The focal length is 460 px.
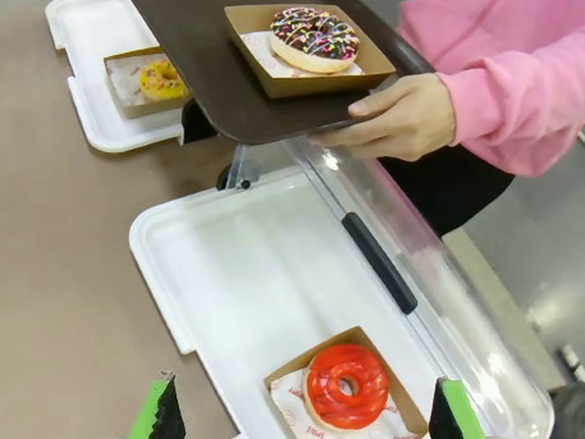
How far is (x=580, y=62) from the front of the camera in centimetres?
42.9

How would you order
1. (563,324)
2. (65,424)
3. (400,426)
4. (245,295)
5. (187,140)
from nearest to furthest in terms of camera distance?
1. (65,424)
2. (400,426)
3. (245,295)
4. (187,140)
5. (563,324)

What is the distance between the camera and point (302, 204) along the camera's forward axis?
617 mm

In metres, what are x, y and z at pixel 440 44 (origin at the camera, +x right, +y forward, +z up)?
(0.225, 0.656, 0.273)

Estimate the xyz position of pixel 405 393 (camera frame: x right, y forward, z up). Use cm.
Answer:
(12.2, 46.6, -18.6)

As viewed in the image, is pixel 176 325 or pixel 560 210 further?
pixel 560 210

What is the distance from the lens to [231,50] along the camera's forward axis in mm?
464

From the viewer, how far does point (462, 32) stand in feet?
2.057

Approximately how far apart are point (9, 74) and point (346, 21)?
21.89 inches

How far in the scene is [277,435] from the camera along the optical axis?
433 mm

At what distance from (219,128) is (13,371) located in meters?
0.331

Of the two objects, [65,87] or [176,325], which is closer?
[176,325]

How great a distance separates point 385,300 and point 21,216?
47.0 cm

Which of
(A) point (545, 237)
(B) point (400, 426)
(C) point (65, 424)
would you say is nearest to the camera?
(C) point (65, 424)

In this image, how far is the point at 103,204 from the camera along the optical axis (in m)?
0.554

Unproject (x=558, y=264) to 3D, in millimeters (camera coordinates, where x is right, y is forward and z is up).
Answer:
(1310, 2020, -197)

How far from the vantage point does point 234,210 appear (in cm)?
58.2

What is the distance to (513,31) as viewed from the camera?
569 mm

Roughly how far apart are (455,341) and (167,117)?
49.4 centimetres

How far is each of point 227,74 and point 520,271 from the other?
1883mm

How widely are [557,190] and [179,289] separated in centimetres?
248.3

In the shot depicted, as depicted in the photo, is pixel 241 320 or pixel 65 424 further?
pixel 241 320

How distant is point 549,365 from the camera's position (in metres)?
1.670
